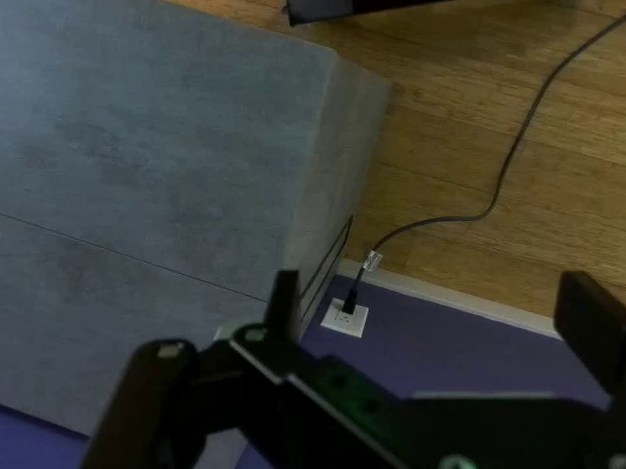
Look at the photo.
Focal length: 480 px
distance camera to the surface at 522,113 - 104.3 cm
viewer distance to the surface at 54,58 - 40.5 cm
the surface at 532,428 depth (from camera) - 8.5 cm
